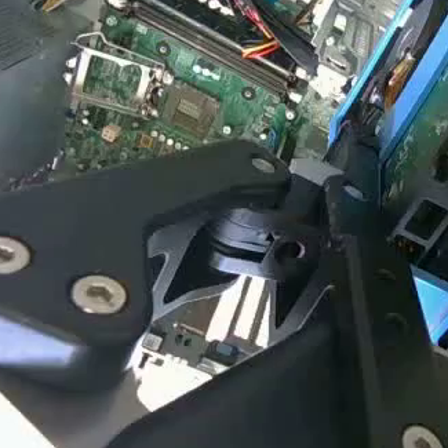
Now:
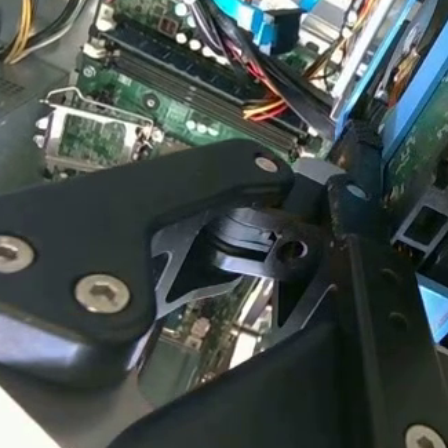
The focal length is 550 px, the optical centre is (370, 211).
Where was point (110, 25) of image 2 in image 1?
out of view
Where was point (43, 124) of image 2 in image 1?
[72, 64]
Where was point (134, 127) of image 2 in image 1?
[148, 70]
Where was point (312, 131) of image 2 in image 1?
[300, 73]
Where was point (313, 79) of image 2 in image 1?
[301, 24]
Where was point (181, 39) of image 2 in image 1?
out of view
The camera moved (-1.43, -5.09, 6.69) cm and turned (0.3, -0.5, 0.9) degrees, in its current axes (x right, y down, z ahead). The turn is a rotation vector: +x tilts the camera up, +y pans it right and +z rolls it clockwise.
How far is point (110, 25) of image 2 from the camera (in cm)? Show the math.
In image 1: out of view, so can't triangulate
Estimated depth ≈ 33.3 cm
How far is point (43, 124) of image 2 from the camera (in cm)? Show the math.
In image 1: (72, 64)
Lens distortion: too large to triangulate
Estimated depth ≈ 35.3 cm
